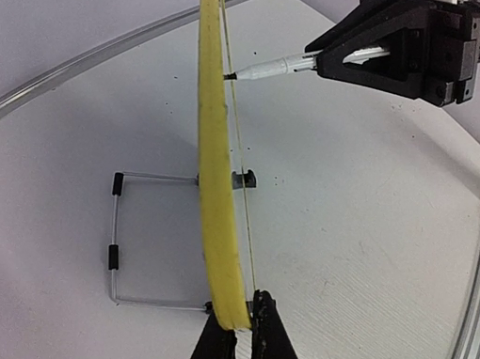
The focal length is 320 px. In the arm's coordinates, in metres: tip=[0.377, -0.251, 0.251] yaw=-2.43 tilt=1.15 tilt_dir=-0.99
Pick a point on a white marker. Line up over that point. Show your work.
White marker: at (289, 65)
Going straight down, the gripper lands at: (181, 339)
Gap right in the image ≈ 0.024 m
Gap up in the image ≈ 0.126 m
Image right, in the arm's axes = (cos(yaw), sin(yaw)) = (cos(-2.43), sin(-2.43)) = (-0.757, -0.653)
Image up, in the arm's axes = (-sin(yaw), cos(yaw)) = (0.653, -0.757)
Move = gap right × image right + gap up × image up = 0.024 × (-0.757, -0.653) + 0.126 × (0.653, -0.757) = (0.064, -0.111) m
New position = tip + move = (0.377, -0.251) + (0.064, -0.111) = (0.441, -0.362) m
Distance to move = √(0.064² + (-0.111)²) = 0.128 m
Lined up already (within 0.02 m)? 0.128 ≥ 0.02, so no
